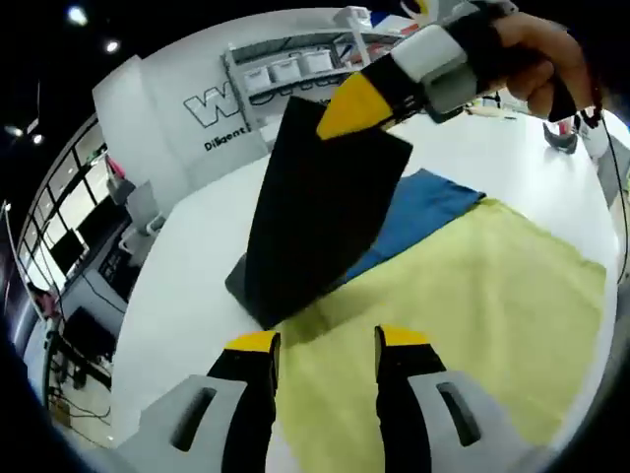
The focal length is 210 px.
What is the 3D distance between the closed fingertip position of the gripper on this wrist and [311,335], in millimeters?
54

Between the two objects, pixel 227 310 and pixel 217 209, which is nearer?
pixel 227 310

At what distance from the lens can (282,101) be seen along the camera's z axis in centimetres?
222.8

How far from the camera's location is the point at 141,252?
1.33 m

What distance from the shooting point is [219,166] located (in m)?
0.93

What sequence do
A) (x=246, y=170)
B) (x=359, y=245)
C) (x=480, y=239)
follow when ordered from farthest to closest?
(x=246, y=170), (x=480, y=239), (x=359, y=245)

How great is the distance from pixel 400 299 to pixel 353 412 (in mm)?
104

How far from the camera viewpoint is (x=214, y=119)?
1966 millimetres

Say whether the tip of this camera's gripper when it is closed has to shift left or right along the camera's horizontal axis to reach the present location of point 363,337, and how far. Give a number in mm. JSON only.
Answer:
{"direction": "right", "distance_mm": 38}

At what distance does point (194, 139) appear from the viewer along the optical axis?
193.8cm

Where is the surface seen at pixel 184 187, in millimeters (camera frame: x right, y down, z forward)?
(-1602, -571, 2053)

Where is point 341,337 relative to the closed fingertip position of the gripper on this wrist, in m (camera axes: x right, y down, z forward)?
(0.020, 0.033, 0.033)

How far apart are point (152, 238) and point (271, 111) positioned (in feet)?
6.51

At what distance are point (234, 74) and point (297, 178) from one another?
2079 millimetres

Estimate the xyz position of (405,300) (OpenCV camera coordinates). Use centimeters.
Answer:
(7.5, 5.6, 16.7)

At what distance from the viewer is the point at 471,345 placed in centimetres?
11.2

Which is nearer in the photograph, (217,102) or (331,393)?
(331,393)

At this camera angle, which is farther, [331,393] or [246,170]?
[246,170]

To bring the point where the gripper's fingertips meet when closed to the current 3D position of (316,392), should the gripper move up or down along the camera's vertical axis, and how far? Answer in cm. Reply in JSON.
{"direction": "down", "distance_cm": 6.6}

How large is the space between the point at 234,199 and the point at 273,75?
1927 mm

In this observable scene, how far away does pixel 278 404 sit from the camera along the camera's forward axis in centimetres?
11.9

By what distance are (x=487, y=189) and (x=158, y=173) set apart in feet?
8.71

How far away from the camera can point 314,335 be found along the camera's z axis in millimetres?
165

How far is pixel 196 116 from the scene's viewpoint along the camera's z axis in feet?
6.03

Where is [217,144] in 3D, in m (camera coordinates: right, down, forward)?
(-1.232, -1.099, 2.116)

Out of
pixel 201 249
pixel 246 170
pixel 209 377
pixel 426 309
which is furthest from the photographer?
pixel 246 170

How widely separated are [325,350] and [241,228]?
11.48 inches
